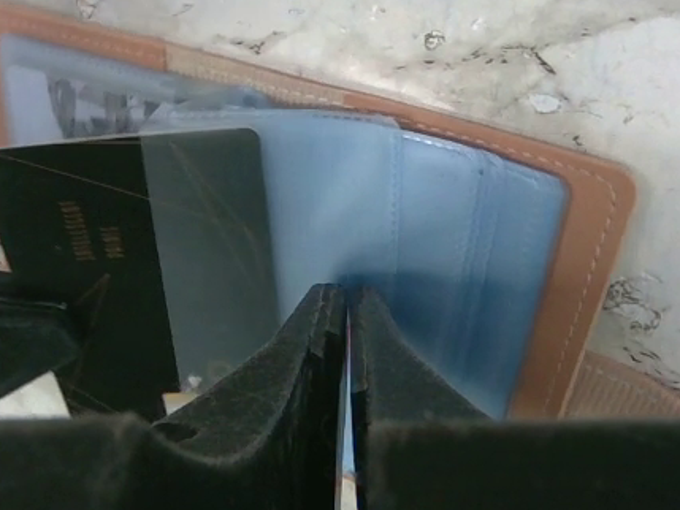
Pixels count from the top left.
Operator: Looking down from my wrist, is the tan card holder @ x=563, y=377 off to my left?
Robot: no
